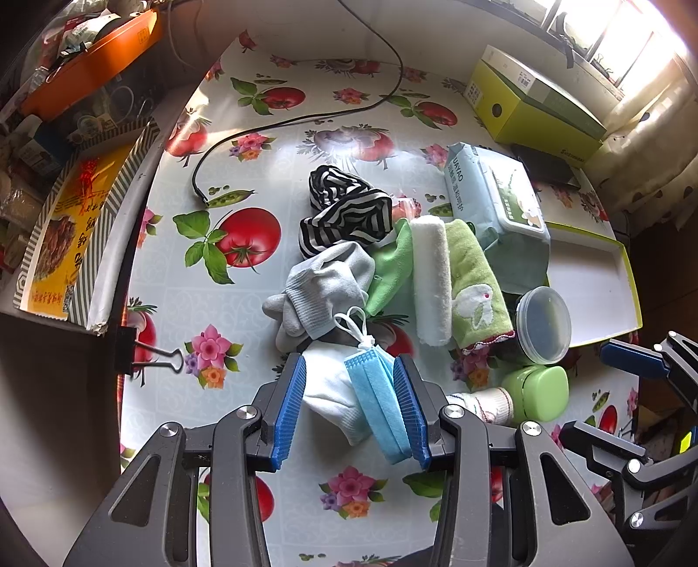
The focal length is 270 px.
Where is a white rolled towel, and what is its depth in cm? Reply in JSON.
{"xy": [432, 279], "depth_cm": 19.5}
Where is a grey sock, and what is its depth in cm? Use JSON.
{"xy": [325, 288], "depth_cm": 19.5}
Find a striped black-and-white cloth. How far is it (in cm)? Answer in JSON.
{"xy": [345, 212], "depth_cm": 22.7}
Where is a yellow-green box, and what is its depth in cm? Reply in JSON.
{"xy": [532, 105], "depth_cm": 25.5}
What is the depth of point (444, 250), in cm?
18.8
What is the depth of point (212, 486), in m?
0.05
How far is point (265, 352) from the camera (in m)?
0.22
